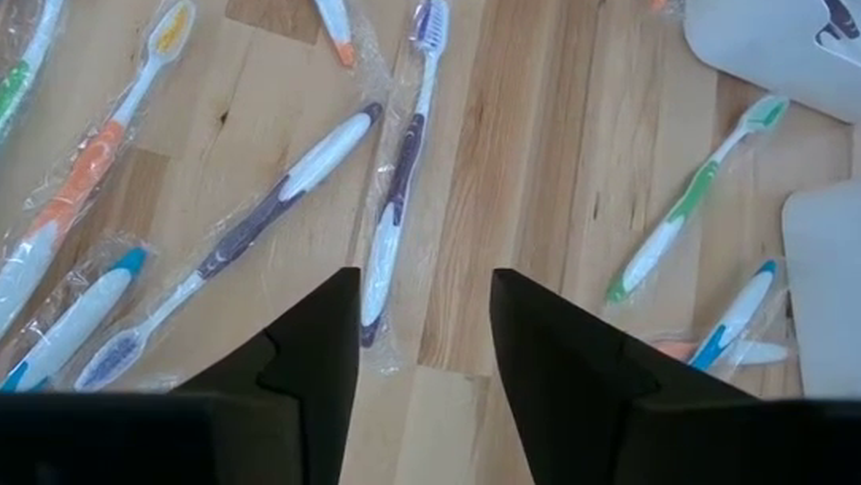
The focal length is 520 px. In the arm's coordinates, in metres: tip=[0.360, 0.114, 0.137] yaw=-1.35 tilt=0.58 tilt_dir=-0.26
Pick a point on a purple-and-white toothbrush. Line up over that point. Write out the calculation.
Purple-and-white toothbrush: pixel (432, 13)
Going straight down, the gripper lands at: (310, 282)
Error right in the picture ≈ 0.061 m
Error up in the picture ≈ 0.142 m
Picture right, in the arm's axes = (cos(yaw), sin(yaw)) = (cos(-1.35), sin(-1.35)) = (0.219, -0.976)
Picture up, in the arm's axes = (-sin(yaw), cos(yaw)) = (0.976, 0.219)
Move = error right × picture right + error up × picture up = 0.061 × (0.219, -0.976) + 0.142 × (0.976, 0.219) = (0.152, -0.028) m
Target = tip + move = (0.360, 0.114) + (0.152, -0.028) = (0.512, 0.086) m
Length of the move = √(0.152² + (-0.028)²) = 0.155 m
Lined up to begin with (within 0.02 m)? 0.155 ≥ 0.02, so no
